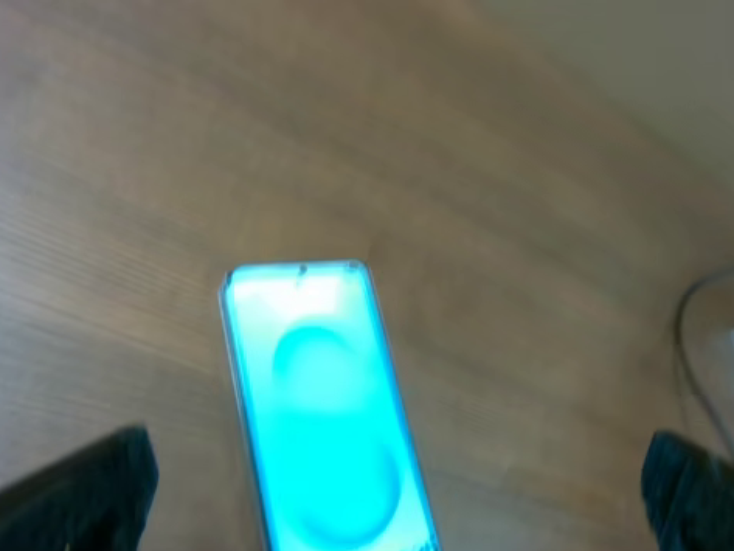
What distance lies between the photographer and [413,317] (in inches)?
10.49

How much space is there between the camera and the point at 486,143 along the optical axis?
35.9cm

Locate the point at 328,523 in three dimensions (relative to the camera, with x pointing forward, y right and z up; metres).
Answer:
(0.196, -0.015, -0.096)

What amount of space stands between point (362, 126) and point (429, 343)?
0.139m

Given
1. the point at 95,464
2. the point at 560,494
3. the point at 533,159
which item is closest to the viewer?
the point at 95,464

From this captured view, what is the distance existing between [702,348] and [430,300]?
0.266 metres

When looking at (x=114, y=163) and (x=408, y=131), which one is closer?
(x=114, y=163)

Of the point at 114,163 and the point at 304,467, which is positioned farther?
the point at 114,163

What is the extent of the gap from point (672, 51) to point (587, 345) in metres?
0.296

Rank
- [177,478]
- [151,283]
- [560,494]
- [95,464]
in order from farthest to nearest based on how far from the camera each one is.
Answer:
[560,494] → [151,283] → [177,478] → [95,464]

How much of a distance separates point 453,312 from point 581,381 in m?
0.100

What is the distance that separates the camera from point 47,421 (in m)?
0.178

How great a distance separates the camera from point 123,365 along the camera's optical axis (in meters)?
0.195

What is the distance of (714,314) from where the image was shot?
417 mm

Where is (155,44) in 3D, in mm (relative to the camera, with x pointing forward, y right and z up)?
(263, -106, 117)

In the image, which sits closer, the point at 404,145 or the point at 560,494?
the point at 560,494

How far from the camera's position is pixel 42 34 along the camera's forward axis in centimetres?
23.7

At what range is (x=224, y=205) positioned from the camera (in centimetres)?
24.3

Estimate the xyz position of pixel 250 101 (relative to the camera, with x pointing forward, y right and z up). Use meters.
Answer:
(0.276, -0.062, 0.093)

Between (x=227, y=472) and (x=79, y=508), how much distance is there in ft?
0.418

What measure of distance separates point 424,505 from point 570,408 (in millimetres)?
124

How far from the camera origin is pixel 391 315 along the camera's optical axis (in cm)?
26.0

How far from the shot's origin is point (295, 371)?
0.216m
